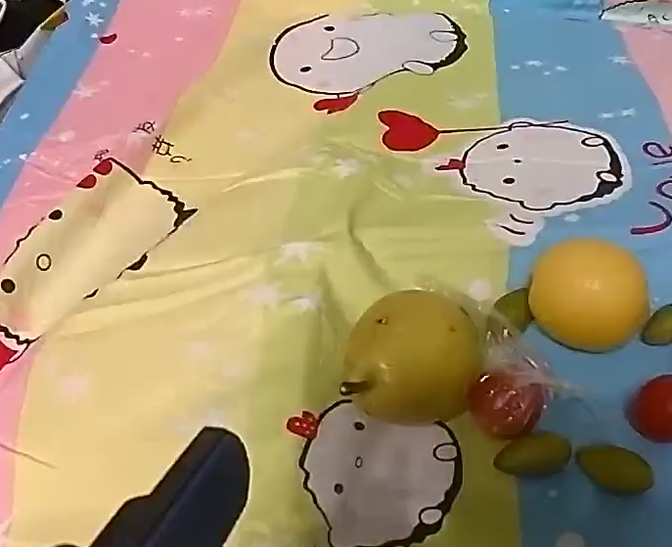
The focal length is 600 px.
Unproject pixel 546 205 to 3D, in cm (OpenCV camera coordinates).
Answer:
(11.2, -3.7, 30.8)

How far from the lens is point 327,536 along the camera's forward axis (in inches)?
8.29

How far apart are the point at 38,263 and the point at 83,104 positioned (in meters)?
0.18

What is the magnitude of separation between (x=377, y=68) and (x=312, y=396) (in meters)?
0.30

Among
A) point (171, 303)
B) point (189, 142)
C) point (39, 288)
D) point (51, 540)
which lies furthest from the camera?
point (189, 142)

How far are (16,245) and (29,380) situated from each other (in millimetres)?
107

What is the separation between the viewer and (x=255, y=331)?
27.5 cm

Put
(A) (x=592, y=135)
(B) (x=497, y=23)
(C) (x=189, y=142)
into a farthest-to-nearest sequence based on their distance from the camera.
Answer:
(B) (x=497, y=23) → (C) (x=189, y=142) → (A) (x=592, y=135)

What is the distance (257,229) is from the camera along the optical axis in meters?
0.31

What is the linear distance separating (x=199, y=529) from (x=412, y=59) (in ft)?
1.40

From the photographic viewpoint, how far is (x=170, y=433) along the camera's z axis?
25.3 centimetres

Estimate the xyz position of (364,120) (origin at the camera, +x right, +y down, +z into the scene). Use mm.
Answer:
(16, -100, 387)

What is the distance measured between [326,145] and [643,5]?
1.315 feet

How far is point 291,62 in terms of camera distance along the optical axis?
1.571ft

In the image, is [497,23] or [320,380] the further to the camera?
[497,23]

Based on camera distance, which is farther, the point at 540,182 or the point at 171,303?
the point at 540,182

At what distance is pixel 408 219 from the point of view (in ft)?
1.02

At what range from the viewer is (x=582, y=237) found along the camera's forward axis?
0.874ft

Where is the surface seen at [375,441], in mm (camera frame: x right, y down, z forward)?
(15, 71, 249)

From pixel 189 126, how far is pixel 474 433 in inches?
11.67

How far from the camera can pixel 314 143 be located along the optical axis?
37.0 cm

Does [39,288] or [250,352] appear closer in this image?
[250,352]

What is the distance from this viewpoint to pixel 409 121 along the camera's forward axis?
0.39 meters
